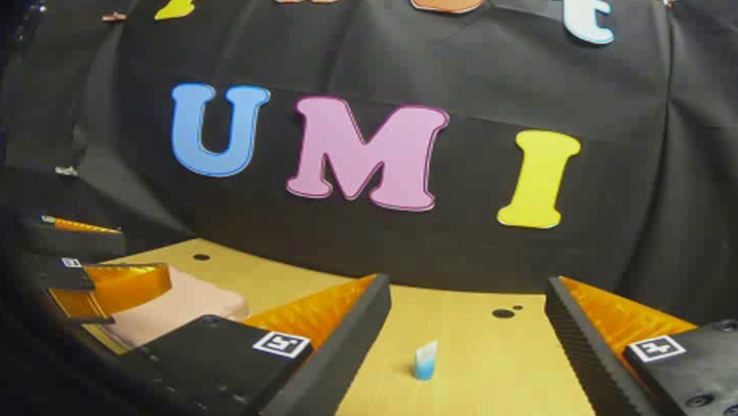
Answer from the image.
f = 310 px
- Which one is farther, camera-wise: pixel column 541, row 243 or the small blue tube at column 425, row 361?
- pixel column 541, row 243
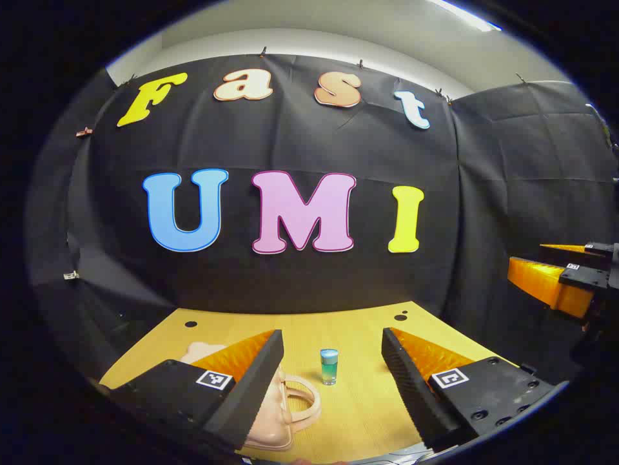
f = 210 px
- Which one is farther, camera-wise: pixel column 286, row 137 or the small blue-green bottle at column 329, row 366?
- pixel column 286, row 137
